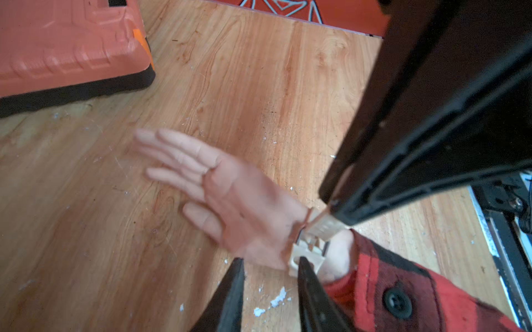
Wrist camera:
The straight-line distance between the gripper tips and the plaid sleeve at (446, 309) is 11 centimetres.
